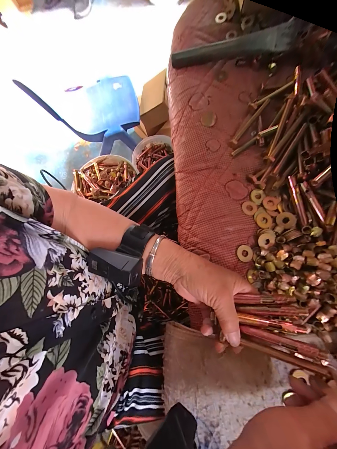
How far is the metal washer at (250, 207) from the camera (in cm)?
26.8
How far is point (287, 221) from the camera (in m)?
0.255
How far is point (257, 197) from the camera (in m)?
0.271
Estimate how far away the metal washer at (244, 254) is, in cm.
24.9
